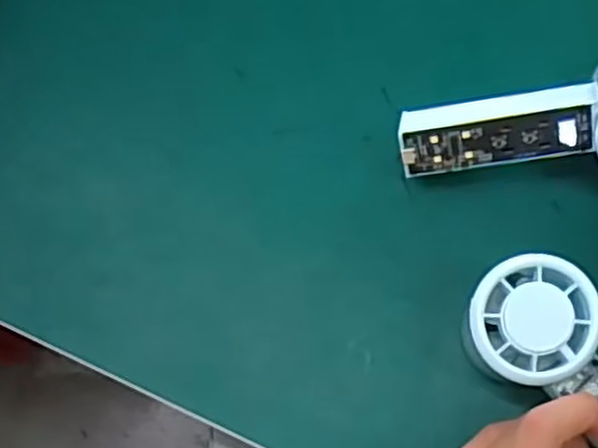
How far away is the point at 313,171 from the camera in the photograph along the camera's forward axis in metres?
0.422

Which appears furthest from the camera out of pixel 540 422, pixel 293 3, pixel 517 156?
pixel 293 3

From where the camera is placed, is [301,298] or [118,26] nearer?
[301,298]

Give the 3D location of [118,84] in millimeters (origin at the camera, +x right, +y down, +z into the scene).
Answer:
(-102, -78, 457)

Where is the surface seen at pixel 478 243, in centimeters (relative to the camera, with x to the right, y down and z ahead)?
(9.7, 1.1, 39.4)

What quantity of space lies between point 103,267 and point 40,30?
152mm

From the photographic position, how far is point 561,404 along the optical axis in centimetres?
29.2

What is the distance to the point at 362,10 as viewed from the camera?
1.459 ft

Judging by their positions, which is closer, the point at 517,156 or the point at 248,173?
the point at 517,156

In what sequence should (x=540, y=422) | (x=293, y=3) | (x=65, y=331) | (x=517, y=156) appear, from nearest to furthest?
(x=540, y=422) → (x=517, y=156) → (x=65, y=331) → (x=293, y=3)

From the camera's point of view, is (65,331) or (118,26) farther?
(118,26)

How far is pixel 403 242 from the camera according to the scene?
0.399 m

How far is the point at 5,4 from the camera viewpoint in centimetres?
48.2

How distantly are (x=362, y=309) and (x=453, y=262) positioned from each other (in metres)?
0.055

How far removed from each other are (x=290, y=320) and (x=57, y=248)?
5.43 inches

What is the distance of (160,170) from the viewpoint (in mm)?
436

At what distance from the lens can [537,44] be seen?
1.389 feet

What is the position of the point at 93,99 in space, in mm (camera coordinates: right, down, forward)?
(-117, -69, 457)

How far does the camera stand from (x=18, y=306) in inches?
16.65

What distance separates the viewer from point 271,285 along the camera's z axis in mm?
408

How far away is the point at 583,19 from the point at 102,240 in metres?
0.296

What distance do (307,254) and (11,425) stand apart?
0.917m

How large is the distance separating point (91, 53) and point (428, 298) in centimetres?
24.5
